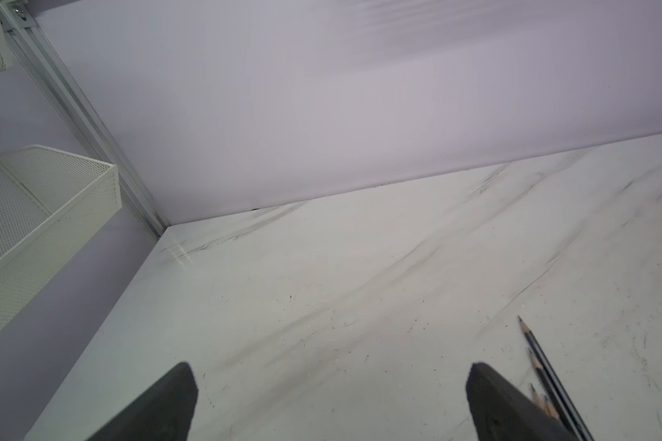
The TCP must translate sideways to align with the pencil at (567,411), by 0.192 m right.
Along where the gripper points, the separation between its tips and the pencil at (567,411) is 0.073 m.
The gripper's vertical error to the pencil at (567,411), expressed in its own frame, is 0.142 m down.
